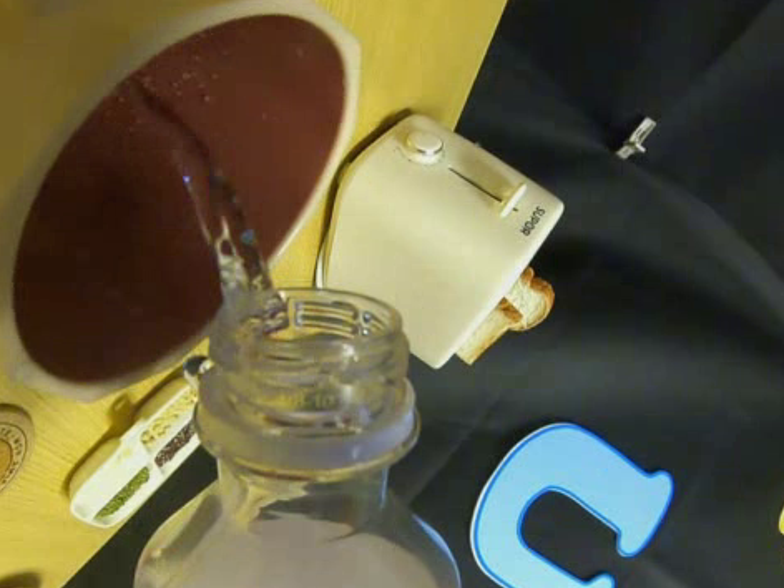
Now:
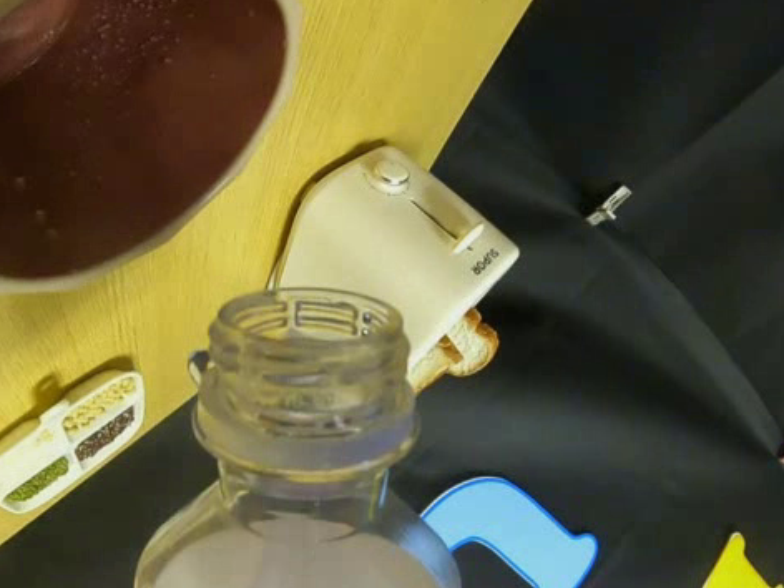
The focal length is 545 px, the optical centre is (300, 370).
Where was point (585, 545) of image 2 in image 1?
[661, 483]
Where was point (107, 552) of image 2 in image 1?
hidden
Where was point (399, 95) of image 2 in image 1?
[416, 65]
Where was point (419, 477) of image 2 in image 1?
[491, 432]
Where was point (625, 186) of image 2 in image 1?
[649, 118]
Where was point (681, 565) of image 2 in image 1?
[757, 495]
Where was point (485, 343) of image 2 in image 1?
[542, 296]
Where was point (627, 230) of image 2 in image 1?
[658, 161]
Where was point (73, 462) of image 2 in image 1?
[154, 469]
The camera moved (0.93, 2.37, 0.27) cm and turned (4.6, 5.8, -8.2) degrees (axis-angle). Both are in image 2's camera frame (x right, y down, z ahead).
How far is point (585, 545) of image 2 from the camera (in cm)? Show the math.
In image 1: (661, 483)
Lens distortion: too large to triangulate
Depth by eye ≈ 74.6 cm
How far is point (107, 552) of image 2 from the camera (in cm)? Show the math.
In image 1: hidden, so can't triangulate
Depth by eye ≈ 62.3 cm
